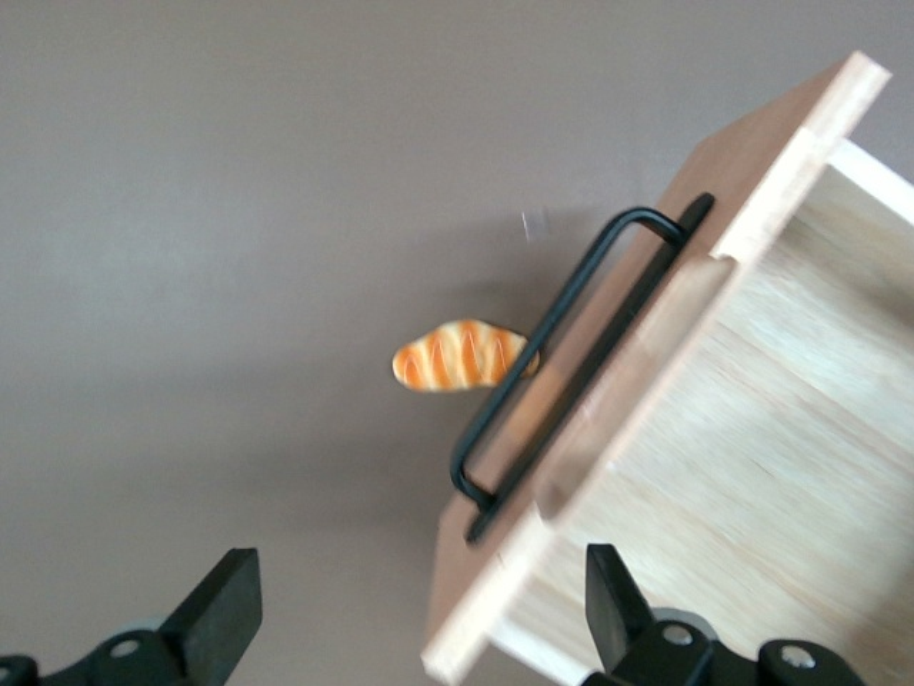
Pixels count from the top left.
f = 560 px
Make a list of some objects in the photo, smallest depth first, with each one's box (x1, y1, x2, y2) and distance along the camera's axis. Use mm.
wooden drawer: [423, 53, 914, 685]; 332 mm
toy bread: [393, 320, 538, 392]; 508 mm

